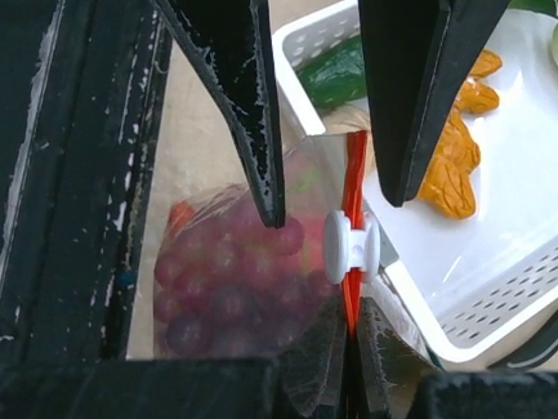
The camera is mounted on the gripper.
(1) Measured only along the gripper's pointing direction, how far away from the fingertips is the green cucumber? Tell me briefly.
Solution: About 22.3 centimetres, forward only.
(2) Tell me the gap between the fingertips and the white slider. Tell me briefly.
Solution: Something like 3.0 centimetres.
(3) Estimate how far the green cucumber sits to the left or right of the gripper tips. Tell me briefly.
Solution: Maybe 1.2 centimetres left.
